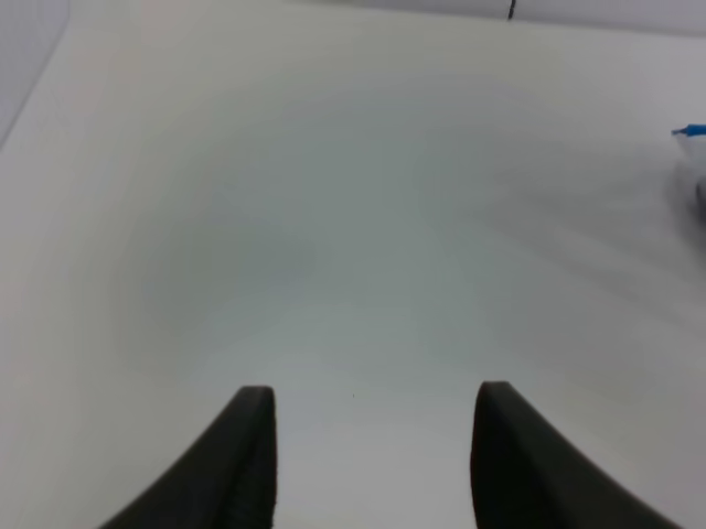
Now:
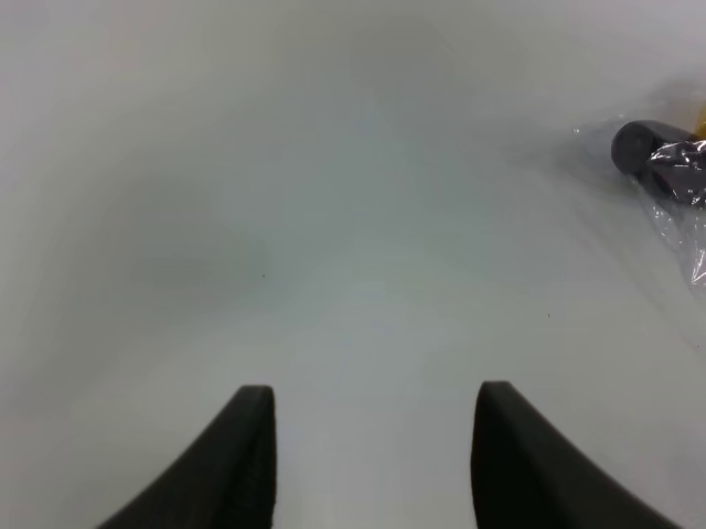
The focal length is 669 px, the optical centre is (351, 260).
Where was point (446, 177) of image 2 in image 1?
[552, 303]
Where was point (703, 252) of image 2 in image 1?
out of view
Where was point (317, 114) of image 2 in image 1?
[419, 220]
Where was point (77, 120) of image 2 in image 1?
[188, 215]
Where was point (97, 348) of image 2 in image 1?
hidden
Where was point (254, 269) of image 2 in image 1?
[351, 393]
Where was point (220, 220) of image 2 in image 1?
[319, 335]
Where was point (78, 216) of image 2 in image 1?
[184, 320]
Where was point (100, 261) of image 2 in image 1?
[203, 372]
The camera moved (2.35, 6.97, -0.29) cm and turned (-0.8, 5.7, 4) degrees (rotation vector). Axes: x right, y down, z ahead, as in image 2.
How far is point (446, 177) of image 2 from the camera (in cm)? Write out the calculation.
Same point in image 1: (552, 303)
Lens distortion: small
With the camera's turn undone = (552, 303) rotated by (0.8, -5.7, -4) degrees = (483, 281)
Shift in y = 281 - 177 = 104 px
Pixels from centre = 281 - 260 = 21 px
Depth = (focal length · move down - pixels from centre · move ahead) / shift = (669 · 6.97 - 21 · (-0.29)) / 104 = (4662.93 - (-6.09)) / 104 = 4669.02 / 104 = 44.9 cm
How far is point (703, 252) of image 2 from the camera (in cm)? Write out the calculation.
Same point in image 1: out of view, so can't triangulate
Depth ≈ 42.0 cm
